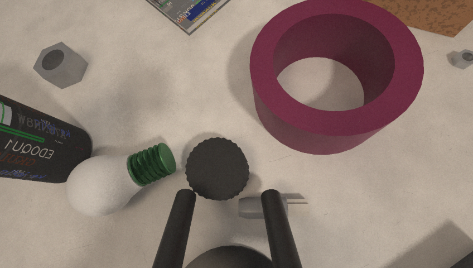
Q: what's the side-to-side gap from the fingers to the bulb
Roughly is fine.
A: Left: 8 cm.
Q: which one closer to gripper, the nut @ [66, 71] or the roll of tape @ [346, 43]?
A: The roll of tape.
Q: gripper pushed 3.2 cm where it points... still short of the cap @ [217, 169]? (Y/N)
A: N.
